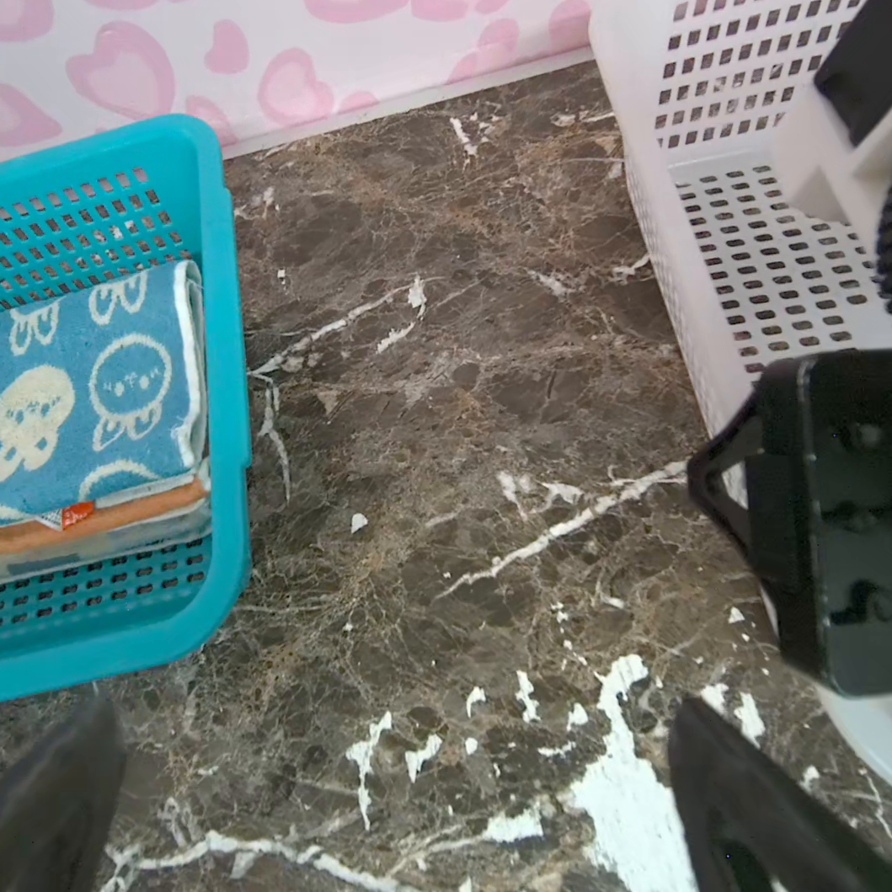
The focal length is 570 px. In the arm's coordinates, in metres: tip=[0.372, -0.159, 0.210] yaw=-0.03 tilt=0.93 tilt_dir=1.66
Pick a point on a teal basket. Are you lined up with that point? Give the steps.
Teal basket: pixel (227, 341)
Going straight down, the gripper lands at: (447, 715)
Offset right in the image ≈ -0.083 m
Offset up in the image ≈ 0.139 m
Image right, in the arm's axes = (cos(yaw), sin(yaw)) = (cos(-0.03), sin(-0.03)) = (1.000, -0.030)
Image up, in the arm's axes = (-sin(yaw), cos(yaw)) = (0.030, 1.000)
Move = offset right × image right + offset up × image up = -0.083 × (1.000, -0.030) + 0.139 × (0.030, 1.000) = (-0.079, 0.141) m
Target = tip + move = (0.372, -0.159) + (-0.079, 0.141) = (0.293, -0.018) m
Length of the move = √((-0.079)² + 0.141²) = 0.162 m
Lined up (within 0.02 m)? 0.162 ≥ 0.02, so no
